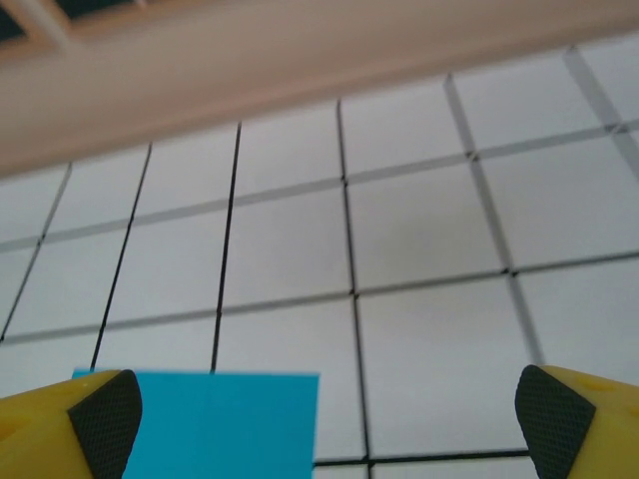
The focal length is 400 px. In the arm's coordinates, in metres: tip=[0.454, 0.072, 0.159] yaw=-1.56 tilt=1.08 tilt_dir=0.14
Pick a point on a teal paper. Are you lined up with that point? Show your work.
Teal paper: at (221, 426)
Going straight down, the gripper lands at: (395, 456)
Error right in the image ≈ -0.105 m
Error up in the image ≈ 0.020 m
Image right, in the arm's axes = (cos(yaw), sin(yaw)) = (cos(-1.56), sin(-1.56)) = (0.011, -1.000)
Image up, in the arm's axes = (-sin(yaw), cos(yaw)) = (1.000, 0.011)
Move = error right × image right + error up × image up = -0.105 × (0.011, -1.000) + 0.020 × (1.000, 0.011) = (0.019, 0.105) m
New position = tip + move = (0.454, 0.072) + (0.019, 0.105) = (0.473, 0.177) m
Distance to move = √(0.019² + 0.105²) = 0.107 m
Lined up (within 0.02 m)? 0.107 ≥ 0.02, so no
